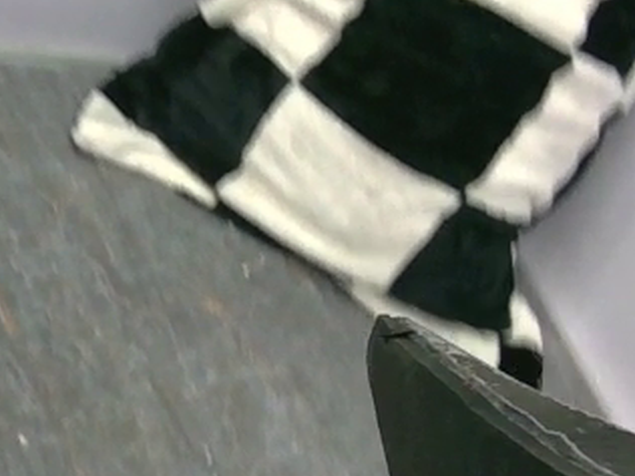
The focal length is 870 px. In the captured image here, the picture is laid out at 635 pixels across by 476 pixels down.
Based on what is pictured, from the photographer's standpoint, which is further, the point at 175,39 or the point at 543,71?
the point at 175,39

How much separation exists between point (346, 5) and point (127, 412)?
350 millimetres

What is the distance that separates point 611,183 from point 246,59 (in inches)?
15.00

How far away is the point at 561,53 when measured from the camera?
0.692 meters

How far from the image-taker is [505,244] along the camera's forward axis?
765mm

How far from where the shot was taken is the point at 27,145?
0.696m

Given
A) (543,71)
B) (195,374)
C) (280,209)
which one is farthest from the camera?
(280,209)

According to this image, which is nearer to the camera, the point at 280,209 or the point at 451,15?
the point at 451,15

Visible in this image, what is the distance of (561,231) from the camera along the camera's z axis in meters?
0.929

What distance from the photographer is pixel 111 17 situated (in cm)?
85.8

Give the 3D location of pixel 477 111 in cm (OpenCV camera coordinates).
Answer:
(11.5, -9.5, 68.9)

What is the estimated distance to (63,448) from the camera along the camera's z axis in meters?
0.546

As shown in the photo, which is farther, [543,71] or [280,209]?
[280,209]

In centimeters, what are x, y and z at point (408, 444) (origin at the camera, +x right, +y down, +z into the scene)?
(1.3, 3.1, 13.3)

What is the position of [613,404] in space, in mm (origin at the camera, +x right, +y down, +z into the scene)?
(264, 153, 865)

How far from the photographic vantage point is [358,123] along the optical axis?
0.697 m

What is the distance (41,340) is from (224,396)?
0.141 meters

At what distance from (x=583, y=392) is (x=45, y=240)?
51.9cm

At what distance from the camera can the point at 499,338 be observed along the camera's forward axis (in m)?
0.816

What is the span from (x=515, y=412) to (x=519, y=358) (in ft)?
2.437

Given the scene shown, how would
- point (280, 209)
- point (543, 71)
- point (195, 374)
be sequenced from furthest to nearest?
point (280, 209)
point (543, 71)
point (195, 374)

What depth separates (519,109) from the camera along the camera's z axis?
2.286 feet

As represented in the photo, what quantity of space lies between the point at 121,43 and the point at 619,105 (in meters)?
0.468
